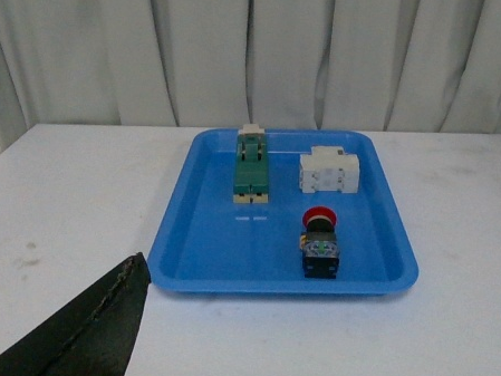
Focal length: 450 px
**Question:** Determine the axial distance between the fingertips and the blue tray near (x=217, y=246).
1. 16 centimetres
2. 31 centimetres
3. 58 centimetres
**Answer:** 2.

**Question:** The blue tray near (x=217, y=246), left of the hand or right of it?
1. right
2. left
**Answer:** 2.

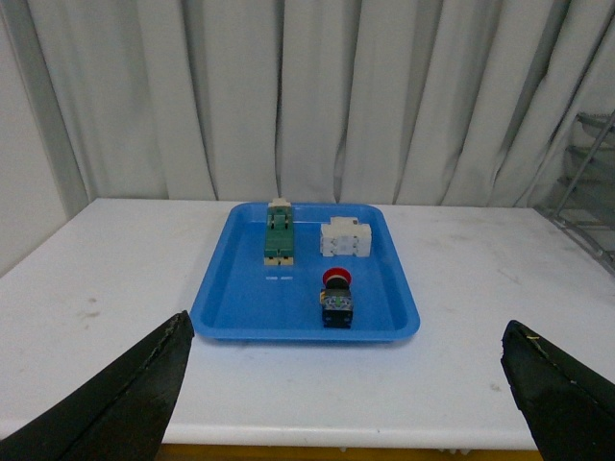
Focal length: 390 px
**Question:** Determine the axial distance between the fingertips and the blue tray near (x=248, y=300).
1. 21 centimetres
2. 32 centimetres
**Answer:** 2.

**Question:** The blue tray near (x=248, y=300), left of the hand or right of it?
1. left
2. right
**Answer:** 1.

